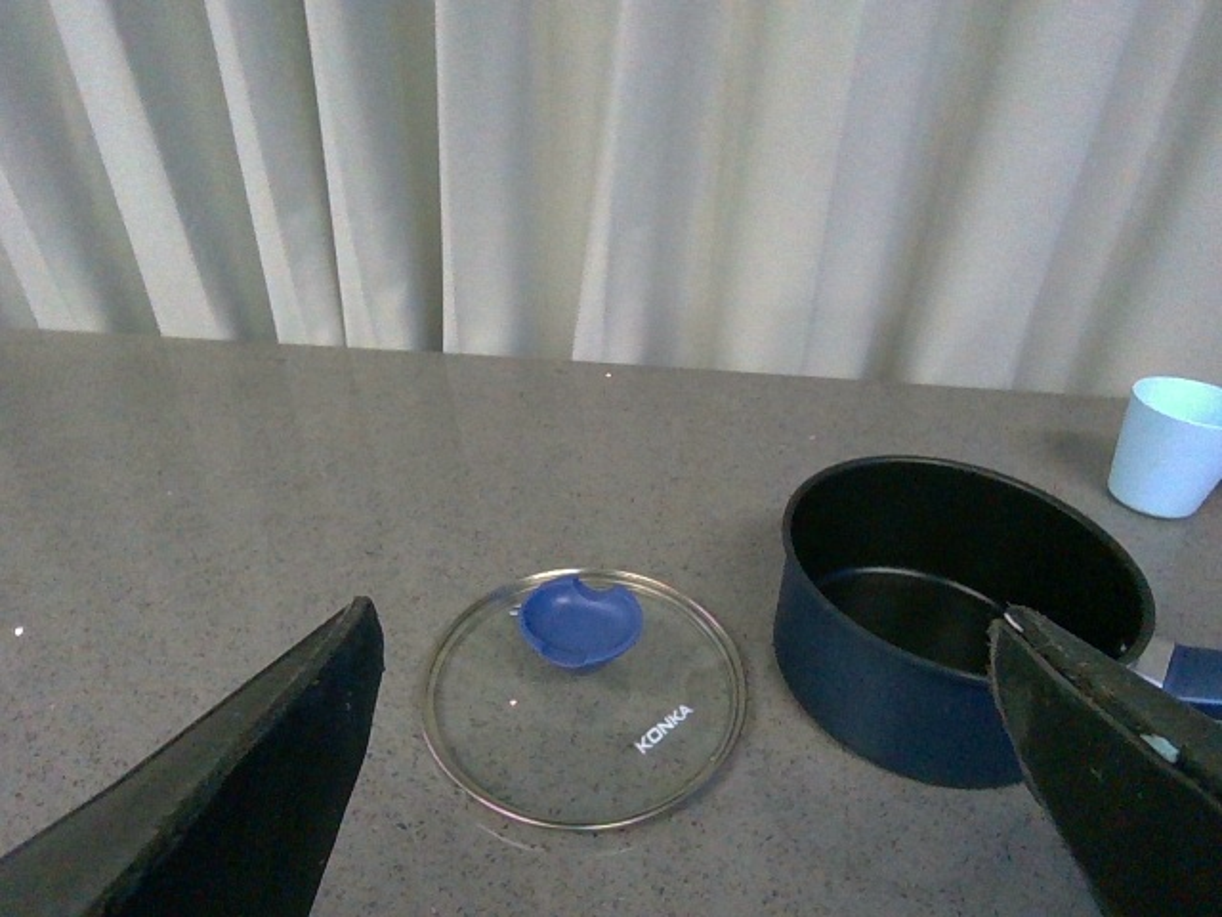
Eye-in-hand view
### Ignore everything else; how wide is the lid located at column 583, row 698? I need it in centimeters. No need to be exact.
17

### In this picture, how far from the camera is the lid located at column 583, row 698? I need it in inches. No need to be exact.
16

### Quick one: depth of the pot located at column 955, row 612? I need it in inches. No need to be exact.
18

